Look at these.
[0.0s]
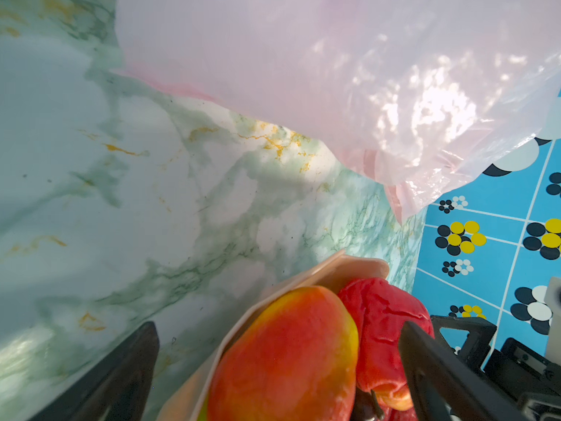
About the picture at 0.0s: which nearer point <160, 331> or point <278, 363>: point <278, 363>
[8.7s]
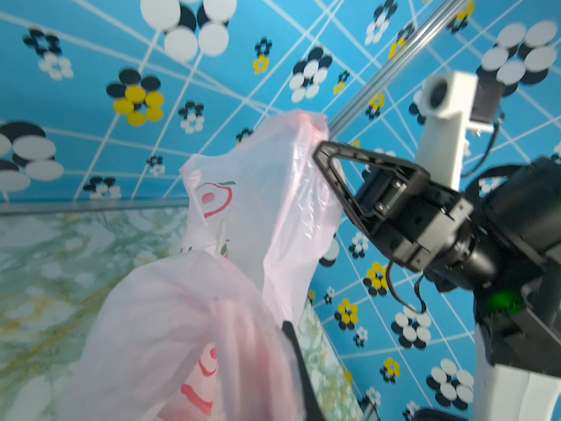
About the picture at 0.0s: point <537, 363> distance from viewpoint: 24.4 cm
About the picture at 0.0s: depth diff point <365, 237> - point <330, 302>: 20.7 cm
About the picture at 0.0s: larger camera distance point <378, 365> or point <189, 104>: point <378, 365>
